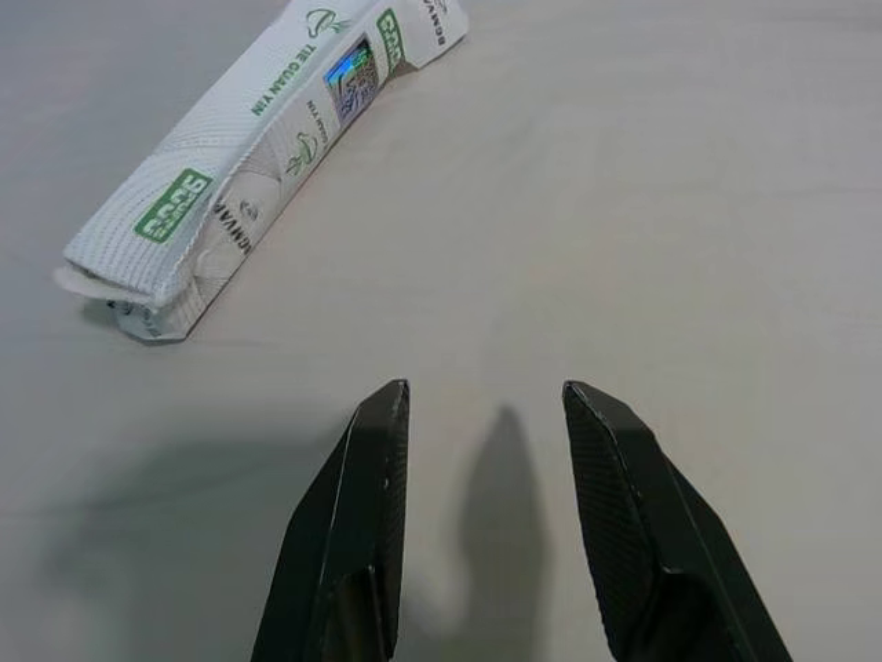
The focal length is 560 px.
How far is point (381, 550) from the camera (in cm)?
6.8
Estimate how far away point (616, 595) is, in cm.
7.6
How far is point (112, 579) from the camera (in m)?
0.131
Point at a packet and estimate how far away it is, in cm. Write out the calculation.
Location: (263, 166)
Endpoints: (205, 93), (302, 183)
Size in the image = √((302 − 205)² + (183 − 93)²) = 132 px
True size ≈ 4.1 cm
Depth = focal length × true size ÷ size in the image = 560 × 4.1 ÷ 132 = 17.4 cm
